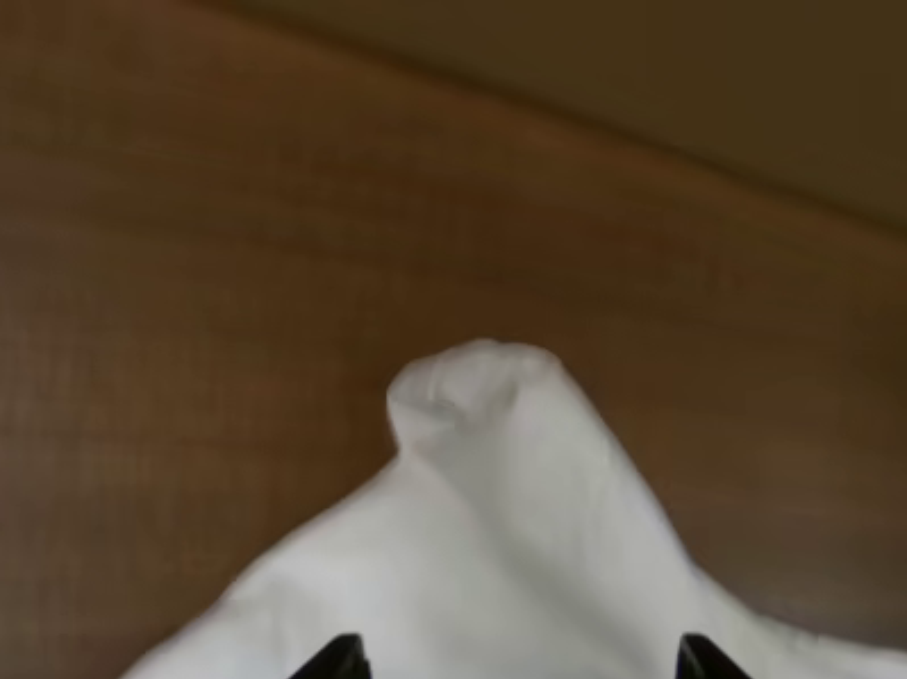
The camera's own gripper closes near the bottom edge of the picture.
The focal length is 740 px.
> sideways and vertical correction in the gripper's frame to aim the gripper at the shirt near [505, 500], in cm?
The gripper should go 0.8 centimeters to the left and 7.4 centimeters down.
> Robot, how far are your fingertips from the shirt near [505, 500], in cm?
About 17.1 centimeters straight-line.
